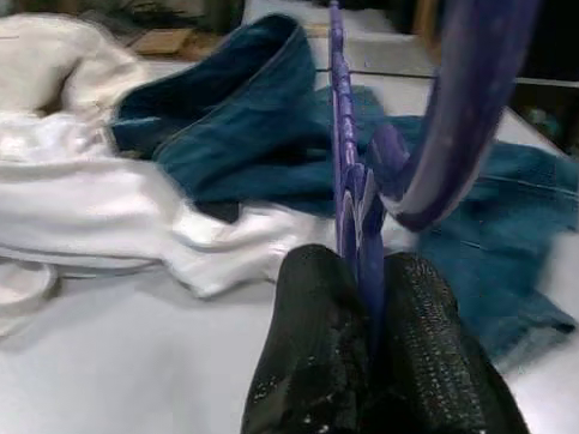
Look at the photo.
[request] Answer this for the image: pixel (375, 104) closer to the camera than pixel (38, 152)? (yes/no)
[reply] no
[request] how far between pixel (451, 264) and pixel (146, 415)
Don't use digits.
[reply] one hundred eighty-five millimetres
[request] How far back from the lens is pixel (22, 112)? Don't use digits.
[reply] four hundred five millimetres
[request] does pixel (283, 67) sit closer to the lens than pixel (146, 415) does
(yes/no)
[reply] no
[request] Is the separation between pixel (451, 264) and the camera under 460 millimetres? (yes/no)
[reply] yes
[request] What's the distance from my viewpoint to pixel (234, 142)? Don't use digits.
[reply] three hundred twenty-four millimetres
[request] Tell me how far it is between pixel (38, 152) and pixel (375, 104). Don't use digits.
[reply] three hundred thirty-five millimetres
